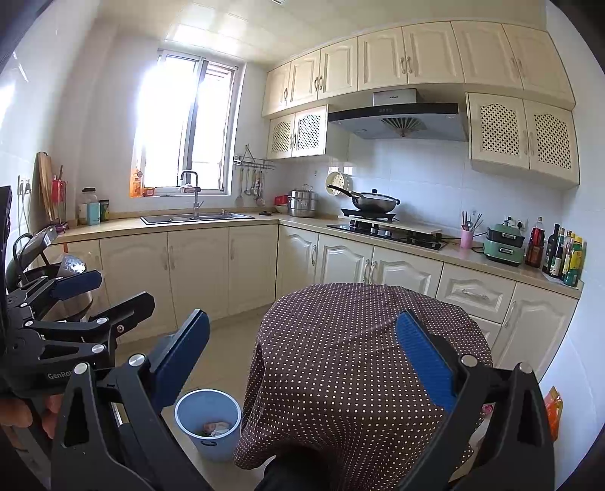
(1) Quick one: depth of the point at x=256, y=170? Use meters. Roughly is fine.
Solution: The depth is 2.18m.
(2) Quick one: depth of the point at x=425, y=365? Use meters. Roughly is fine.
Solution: The depth is 0.08m.
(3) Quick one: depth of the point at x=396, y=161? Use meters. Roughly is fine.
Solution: The depth is 1.63m.
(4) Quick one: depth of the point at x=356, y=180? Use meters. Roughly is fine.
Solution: The depth is 1.91m.
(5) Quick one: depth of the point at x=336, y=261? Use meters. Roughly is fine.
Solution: The depth is 1.45m.
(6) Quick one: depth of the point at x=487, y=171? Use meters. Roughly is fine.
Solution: The depth is 1.11m.
